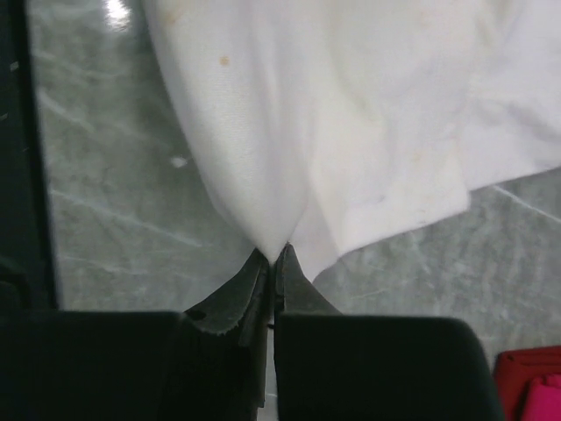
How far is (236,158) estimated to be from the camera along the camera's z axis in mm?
128

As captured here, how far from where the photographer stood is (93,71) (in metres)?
0.185

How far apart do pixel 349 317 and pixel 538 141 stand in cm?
28.4

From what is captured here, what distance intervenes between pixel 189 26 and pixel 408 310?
0.258 meters

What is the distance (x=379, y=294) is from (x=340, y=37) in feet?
0.611

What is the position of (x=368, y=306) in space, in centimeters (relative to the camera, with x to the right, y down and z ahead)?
(6.4, 7.7, 27.3)

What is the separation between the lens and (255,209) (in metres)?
0.135

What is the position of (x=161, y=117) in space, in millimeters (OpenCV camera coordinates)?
(-73, -53, 199)

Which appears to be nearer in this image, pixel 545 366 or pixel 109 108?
pixel 109 108

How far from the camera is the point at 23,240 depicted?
0.202 metres

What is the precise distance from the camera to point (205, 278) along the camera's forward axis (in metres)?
0.235

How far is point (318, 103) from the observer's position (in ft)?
0.673

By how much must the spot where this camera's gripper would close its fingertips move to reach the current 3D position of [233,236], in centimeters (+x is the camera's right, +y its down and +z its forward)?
(-3.1, 0.0, 8.1)

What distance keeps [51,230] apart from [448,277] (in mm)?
287

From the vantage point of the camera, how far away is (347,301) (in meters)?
0.267

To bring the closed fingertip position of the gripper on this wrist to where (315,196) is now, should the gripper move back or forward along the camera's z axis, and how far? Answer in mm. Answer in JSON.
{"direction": "forward", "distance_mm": 65}

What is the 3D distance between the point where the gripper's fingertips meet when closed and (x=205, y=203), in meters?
0.087

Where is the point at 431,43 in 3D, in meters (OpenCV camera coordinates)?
(0.087, -0.099, 0.206)

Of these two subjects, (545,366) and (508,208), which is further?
(545,366)

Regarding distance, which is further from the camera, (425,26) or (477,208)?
(477,208)

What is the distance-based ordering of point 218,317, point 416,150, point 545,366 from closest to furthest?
point 218,317
point 416,150
point 545,366

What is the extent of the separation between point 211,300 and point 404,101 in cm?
18.2

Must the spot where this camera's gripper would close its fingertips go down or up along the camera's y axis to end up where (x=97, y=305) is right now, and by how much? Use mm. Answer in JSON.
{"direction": "down", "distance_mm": 45}

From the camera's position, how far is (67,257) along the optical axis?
0.693 ft

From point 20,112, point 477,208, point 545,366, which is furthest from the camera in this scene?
point 545,366

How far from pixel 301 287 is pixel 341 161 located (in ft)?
0.440

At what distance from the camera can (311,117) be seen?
20.5 centimetres
